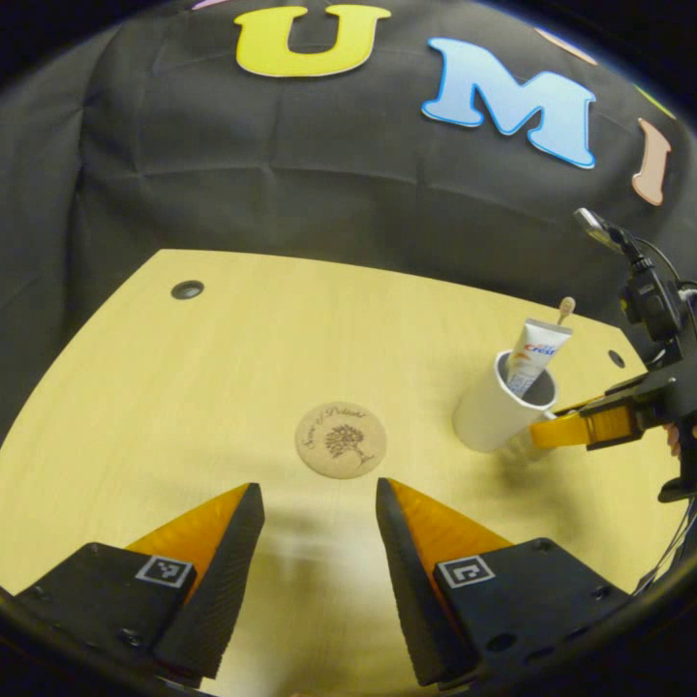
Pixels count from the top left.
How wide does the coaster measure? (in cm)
8.8 cm
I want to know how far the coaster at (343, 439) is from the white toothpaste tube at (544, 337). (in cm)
21.1 cm
